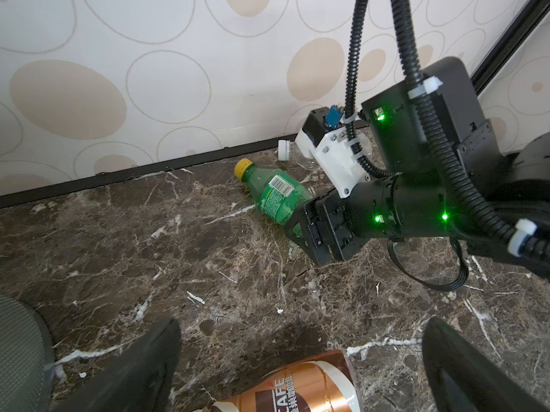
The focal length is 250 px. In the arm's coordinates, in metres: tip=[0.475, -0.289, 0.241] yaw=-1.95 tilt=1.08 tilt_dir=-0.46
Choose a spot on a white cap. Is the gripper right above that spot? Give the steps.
White cap: at (285, 145)
Where the gripper would land: (268, 362)
Offset right in the image ≈ 0.006 m
Offset up in the image ≈ 0.278 m
Image right, in the arm's axes = (cos(yaw), sin(yaw)) = (cos(-1.95), sin(-1.95)) = (-0.370, -0.929)
Image up, in the arm's axes = (-sin(yaw), cos(yaw)) = (0.929, -0.370)
Move = offset right × image right + offset up × image up = 0.006 × (-0.370, -0.929) + 0.278 × (0.929, -0.370) = (0.256, -0.108) m
Target = tip + move = (0.475, -0.289) + (0.256, -0.108) = (0.731, -0.397) m
Length of the move = √(0.256² + (-0.108)²) = 0.278 m
Lined up (within 0.02 m)? 0.278 ≥ 0.02, so no
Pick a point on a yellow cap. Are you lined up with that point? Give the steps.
Yellow cap: at (243, 163)
Where the gripper would land: (268, 362)
Offset right in the image ≈ -0.055 m
Offset up in the image ≈ 0.241 m
Image right, in the arm's axes = (cos(yaw), sin(yaw)) = (cos(-1.95), sin(-1.95)) = (-0.370, -0.929)
Image up, in the arm's axes = (-sin(yaw), cos(yaw)) = (0.929, -0.370)
Move = offset right × image right + offset up × image up = -0.055 × (-0.370, -0.929) + 0.241 × (0.929, -0.370) = (0.244, -0.038) m
Target = tip + move = (0.475, -0.289) + (0.244, -0.038) = (0.719, -0.327) m
Length of the move = √(0.244² + (-0.038)²) = 0.247 m
Lined up (within 0.02 m)? 0.247 ≥ 0.02, so no
